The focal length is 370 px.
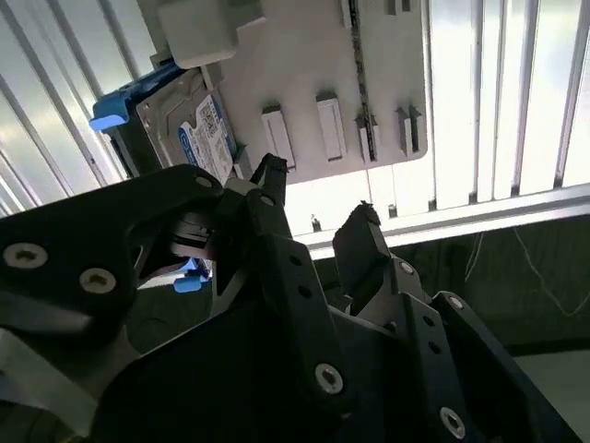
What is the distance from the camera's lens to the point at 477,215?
37.0 centimetres

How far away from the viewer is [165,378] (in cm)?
5.9

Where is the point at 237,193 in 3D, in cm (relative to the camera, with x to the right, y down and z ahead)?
(-1.8, -0.8, 11.6)

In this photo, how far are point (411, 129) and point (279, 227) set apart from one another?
0.237 m

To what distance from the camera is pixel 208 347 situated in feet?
0.221

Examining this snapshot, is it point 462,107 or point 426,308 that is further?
point 462,107

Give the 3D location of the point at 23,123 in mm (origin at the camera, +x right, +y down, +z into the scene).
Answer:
(-248, -89, 333)

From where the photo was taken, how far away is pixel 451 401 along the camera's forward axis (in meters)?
0.071

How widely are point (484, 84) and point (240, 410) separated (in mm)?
329

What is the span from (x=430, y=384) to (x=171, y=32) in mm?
165

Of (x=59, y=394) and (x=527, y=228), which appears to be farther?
(x=527, y=228)

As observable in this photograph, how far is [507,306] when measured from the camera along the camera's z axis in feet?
4.961

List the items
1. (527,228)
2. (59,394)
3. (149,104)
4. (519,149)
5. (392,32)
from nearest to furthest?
(59,394), (149,104), (392,32), (519,149), (527,228)

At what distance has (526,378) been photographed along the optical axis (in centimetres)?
9.2

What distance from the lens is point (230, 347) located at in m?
0.069

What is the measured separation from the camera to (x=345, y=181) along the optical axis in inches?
14.03

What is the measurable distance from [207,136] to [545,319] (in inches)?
70.37

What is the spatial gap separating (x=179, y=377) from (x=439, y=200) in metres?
0.347

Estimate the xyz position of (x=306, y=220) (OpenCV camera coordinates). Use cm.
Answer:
(1.4, 0.0, 38.1)

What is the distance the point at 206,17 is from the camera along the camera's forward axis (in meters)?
0.156

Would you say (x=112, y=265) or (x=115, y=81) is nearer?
(x=112, y=265)

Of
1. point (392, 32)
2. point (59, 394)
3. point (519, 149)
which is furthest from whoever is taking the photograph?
point (519, 149)

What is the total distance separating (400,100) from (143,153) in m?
0.217
